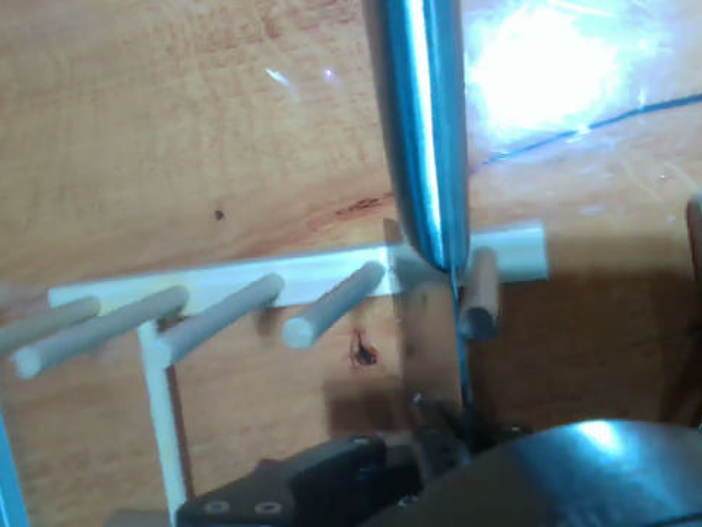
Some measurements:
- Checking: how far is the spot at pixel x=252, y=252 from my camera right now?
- 12.3 inches
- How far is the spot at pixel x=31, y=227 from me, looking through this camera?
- 12.9 inches
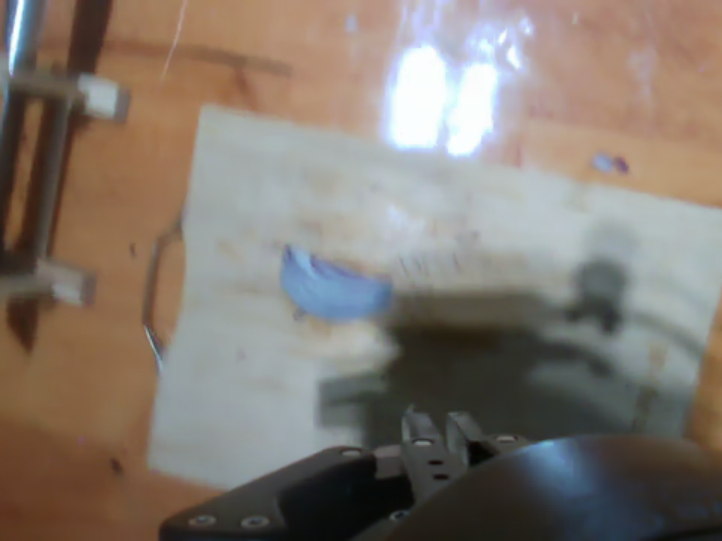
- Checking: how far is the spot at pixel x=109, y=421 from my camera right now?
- 18.7 inches
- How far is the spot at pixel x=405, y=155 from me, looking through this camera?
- 16.8 inches
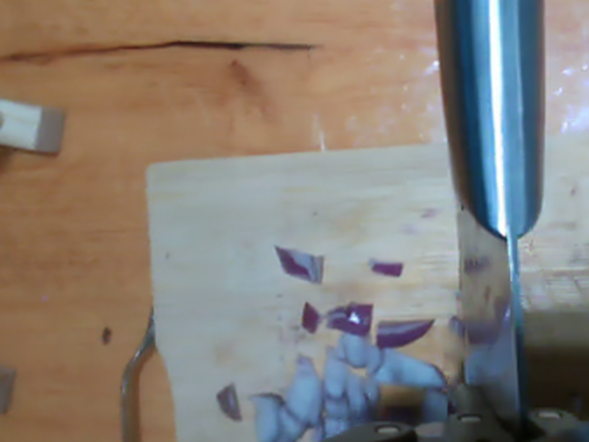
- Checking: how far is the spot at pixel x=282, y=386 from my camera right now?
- 13.0 inches
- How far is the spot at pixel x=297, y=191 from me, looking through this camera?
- 13.0 inches
